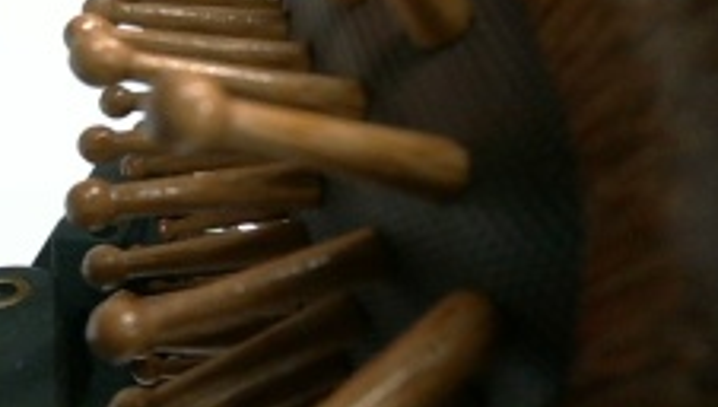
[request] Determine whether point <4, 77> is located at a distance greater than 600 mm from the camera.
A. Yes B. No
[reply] B
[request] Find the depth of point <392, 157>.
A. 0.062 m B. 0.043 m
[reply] A
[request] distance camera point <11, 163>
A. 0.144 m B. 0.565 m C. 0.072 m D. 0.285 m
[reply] D
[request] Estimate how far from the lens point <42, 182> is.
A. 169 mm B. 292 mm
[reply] B
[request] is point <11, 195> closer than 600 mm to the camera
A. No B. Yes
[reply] B
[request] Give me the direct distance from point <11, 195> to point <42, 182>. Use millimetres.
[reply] 18 mm
